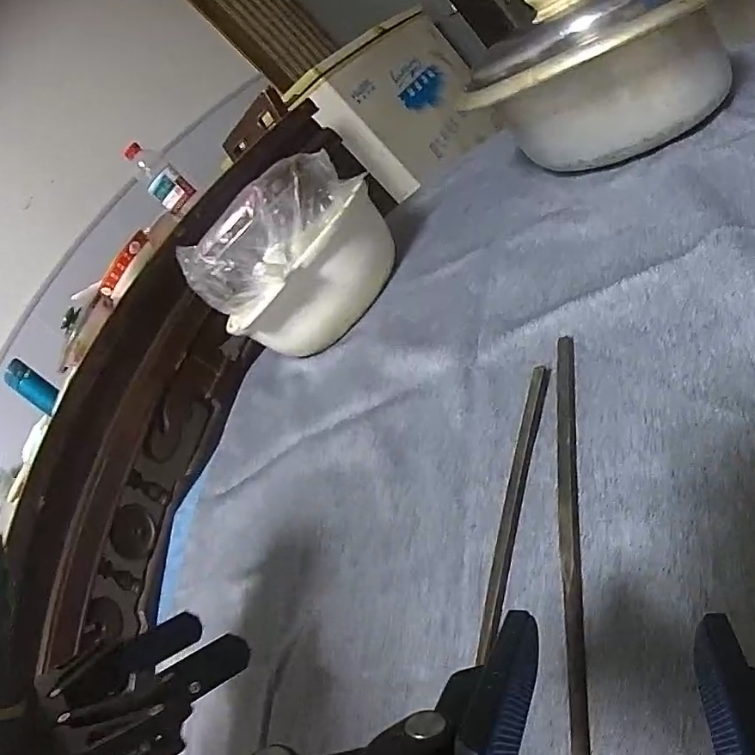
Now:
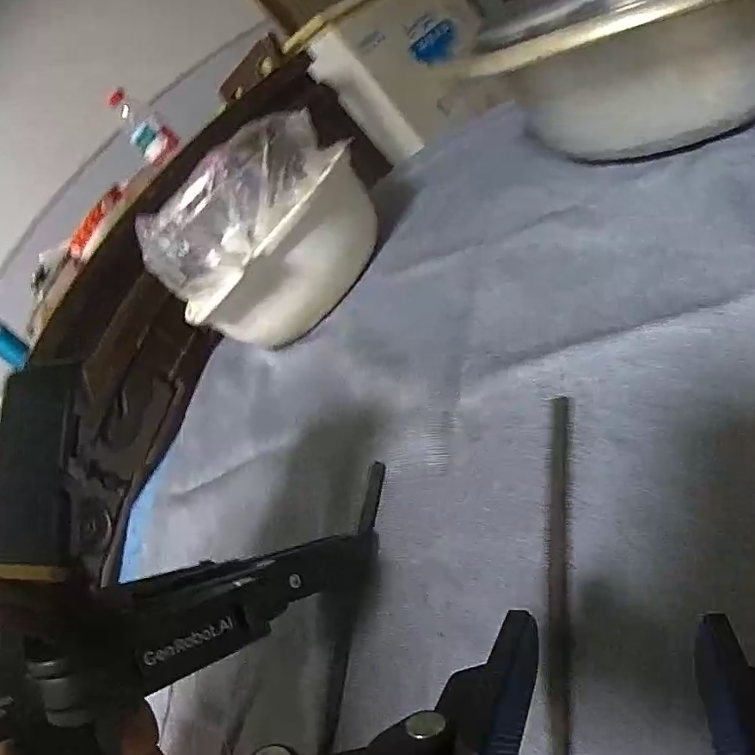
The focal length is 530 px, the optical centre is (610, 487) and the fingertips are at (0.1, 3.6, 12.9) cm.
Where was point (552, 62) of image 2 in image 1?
[531, 93]
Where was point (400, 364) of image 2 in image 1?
[427, 341]
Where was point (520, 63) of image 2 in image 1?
[507, 95]
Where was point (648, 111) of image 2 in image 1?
[611, 125]
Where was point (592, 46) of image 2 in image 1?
[563, 76]
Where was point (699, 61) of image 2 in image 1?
[648, 80]
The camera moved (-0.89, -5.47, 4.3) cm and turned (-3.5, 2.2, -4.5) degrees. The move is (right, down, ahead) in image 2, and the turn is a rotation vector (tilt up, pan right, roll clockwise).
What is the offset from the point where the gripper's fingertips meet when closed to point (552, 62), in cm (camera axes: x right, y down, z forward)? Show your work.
In image 1: (531, 93)
Lens distortion: too large to triangulate
Depth by eye ≈ 20.1 cm
Right of the camera ≈ -2.9 cm
Down from the camera ≈ -21.4 cm
From the fingertips = (right, down, depth) − fingertips = (-2.9, -21.4, 20.1) − (0.1, 3.6, 12.9) = (-3.0, -25.0, 7.2) cm
Would the fingertips close on that exact spot? no
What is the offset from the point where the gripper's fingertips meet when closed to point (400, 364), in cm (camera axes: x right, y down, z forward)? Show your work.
In image 1: (427, 341)
Lens distortion: noticeable, but triangulation still works here
Corrected for the turn = (427, 341) rotated by (3.5, -2.2, 4.5) degrees = (414, 288)
Parallax in y = 288 − 364 = -76 px
Pixels from centre = 288 − 487 = -199 px
Depth = (focal length × move down − pixels from centre × move ahead) ÷ parallax = (530 × (-5.47) − (-199) × 4.3) ÷ (-76) = (-2899.1 − (-855.7)) ÷ (-76) = -2043.4 ÷ (-76) = 26.9 cm
Right of the camera ≈ -11.5 cm
Down from the camera ≈ -6.8 cm
From the fingertips = (right, down, depth) − fingertips = (-11.5, -6.8, 26.9) − (0.1, 3.6, 12.9) = (-11.6, -10.4, 14.0) cm
Would the fingertips close on that exact spot? no
